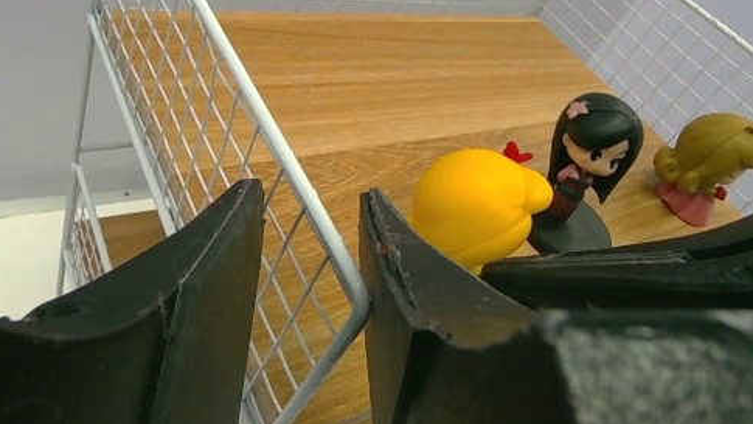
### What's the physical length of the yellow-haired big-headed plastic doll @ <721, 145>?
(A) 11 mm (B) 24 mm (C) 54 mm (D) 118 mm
(C)

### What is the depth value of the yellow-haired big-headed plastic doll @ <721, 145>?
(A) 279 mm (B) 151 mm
(A)

